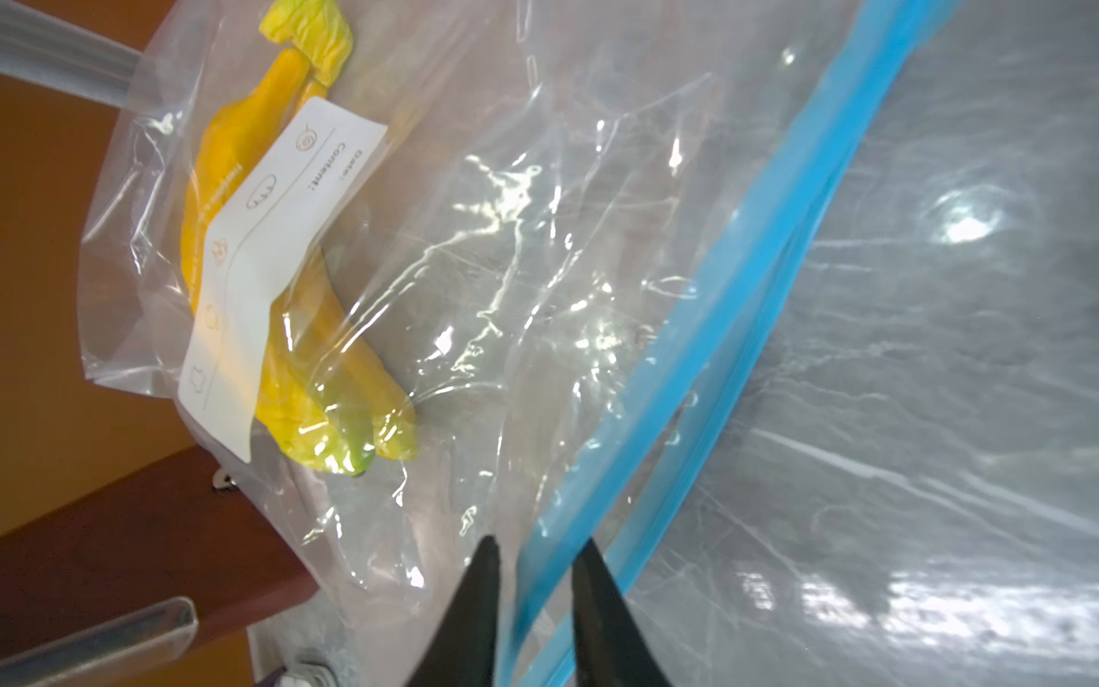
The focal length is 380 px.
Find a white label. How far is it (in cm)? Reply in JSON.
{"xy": [299, 187], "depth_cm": 14.5}
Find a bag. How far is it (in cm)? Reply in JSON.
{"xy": [555, 292], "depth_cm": 13.2}
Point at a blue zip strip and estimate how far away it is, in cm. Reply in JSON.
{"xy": [879, 36], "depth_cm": 8.8}
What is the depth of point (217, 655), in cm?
33.9
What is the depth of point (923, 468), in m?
0.089
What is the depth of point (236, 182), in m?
0.162
